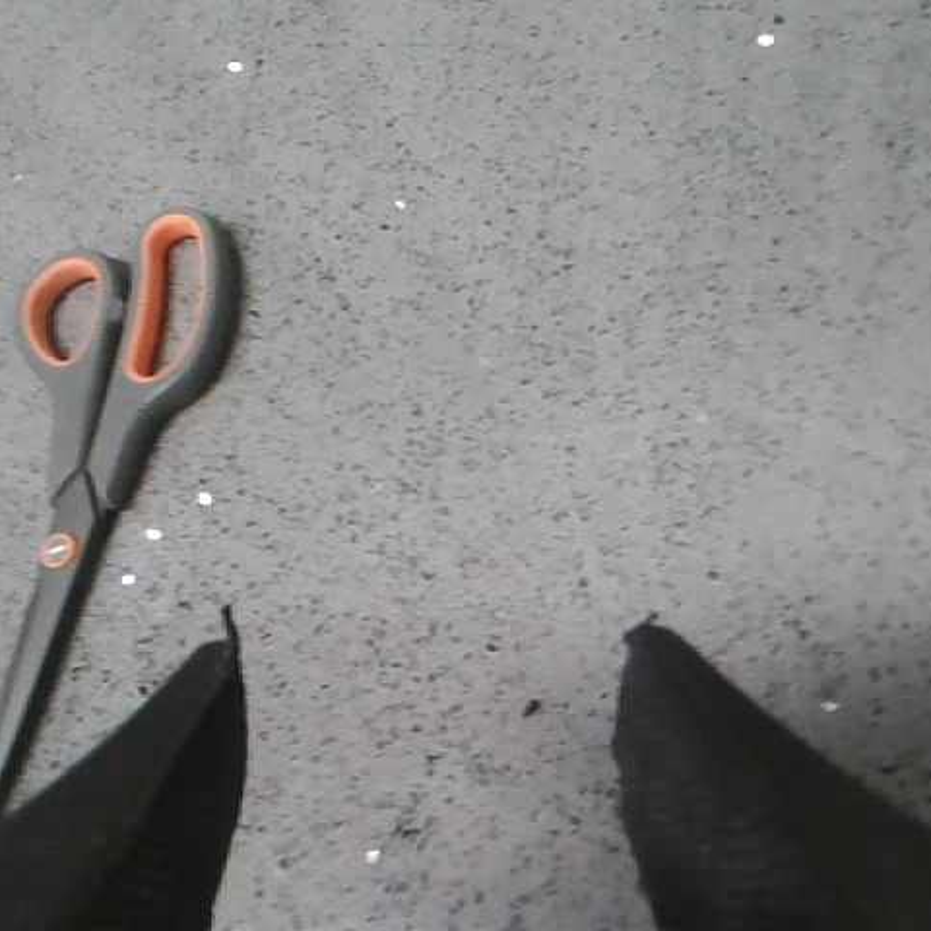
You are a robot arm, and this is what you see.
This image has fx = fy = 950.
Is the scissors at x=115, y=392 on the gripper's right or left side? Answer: left
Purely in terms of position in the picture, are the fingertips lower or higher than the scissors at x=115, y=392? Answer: lower
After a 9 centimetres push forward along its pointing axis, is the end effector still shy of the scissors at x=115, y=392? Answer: yes
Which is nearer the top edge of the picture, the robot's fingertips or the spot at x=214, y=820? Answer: the robot's fingertips
